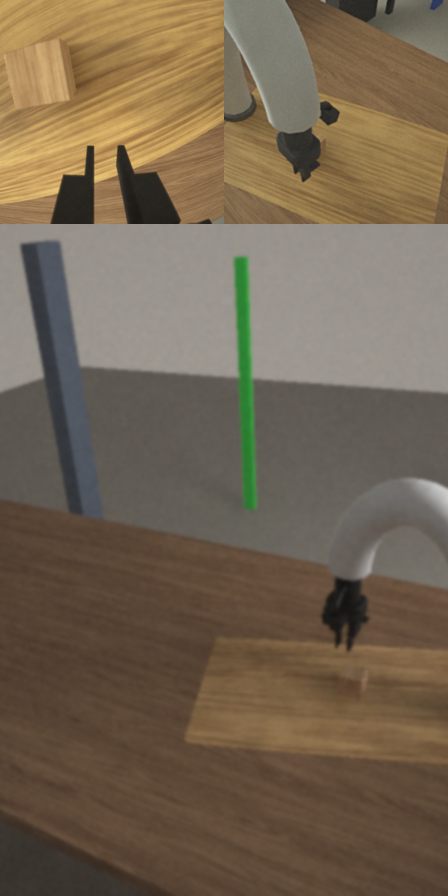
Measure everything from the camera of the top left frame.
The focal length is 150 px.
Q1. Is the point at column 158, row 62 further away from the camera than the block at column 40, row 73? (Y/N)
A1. Y

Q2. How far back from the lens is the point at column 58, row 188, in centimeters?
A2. 17.1 cm

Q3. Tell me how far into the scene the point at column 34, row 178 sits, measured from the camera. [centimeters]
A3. 16.2 cm

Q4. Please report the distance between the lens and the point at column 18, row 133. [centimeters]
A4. 14.1 cm

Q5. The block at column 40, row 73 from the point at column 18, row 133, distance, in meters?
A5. 0.090 m

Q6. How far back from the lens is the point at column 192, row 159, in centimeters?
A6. 18.8 cm

